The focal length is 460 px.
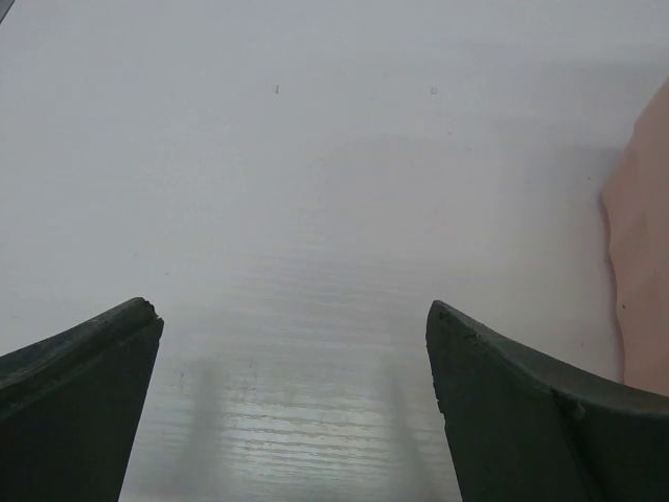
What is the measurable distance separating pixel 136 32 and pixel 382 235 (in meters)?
0.211

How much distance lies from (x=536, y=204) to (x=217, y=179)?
160mm

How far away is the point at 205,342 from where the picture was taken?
189mm

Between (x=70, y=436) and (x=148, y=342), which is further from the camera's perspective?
(x=148, y=342)

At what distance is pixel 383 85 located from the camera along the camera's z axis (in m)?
0.266

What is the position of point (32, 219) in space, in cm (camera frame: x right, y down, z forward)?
(-15.0, -1.6, 21.5)

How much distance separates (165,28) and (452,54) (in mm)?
182

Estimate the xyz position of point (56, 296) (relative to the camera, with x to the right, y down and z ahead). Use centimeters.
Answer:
(-12.6, 2.1, 19.6)

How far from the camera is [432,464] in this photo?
171mm

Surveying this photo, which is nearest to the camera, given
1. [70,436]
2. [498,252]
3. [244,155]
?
[70,436]

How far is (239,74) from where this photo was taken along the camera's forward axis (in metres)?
0.268

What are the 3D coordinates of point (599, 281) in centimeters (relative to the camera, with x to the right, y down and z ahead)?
(11.9, 1.4, 21.1)

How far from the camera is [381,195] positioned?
0.229m

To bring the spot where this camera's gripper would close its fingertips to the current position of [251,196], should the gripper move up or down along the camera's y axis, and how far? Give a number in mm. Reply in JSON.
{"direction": "up", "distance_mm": 46}

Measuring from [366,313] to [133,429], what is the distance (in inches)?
4.19

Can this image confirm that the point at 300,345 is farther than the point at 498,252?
No

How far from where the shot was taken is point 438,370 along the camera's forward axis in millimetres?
137

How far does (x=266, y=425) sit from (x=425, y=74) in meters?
0.213

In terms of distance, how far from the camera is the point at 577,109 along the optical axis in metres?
0.262

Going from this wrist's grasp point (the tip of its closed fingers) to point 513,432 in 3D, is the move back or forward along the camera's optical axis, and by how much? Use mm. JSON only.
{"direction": "back", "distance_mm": 58}

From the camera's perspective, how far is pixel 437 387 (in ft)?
0.456

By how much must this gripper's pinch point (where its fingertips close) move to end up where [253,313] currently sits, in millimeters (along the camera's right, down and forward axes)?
(-21, 9, 48)

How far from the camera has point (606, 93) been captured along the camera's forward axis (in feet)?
0.883

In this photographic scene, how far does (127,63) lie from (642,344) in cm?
30.1

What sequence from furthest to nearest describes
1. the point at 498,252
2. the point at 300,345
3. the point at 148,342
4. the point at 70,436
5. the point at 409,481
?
1. the point at 498,252
2. the point at 300,345
3. the point at 409,481
4. the point at 148,342
5. the point at 70,436

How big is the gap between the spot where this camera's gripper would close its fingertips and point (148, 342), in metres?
0.045
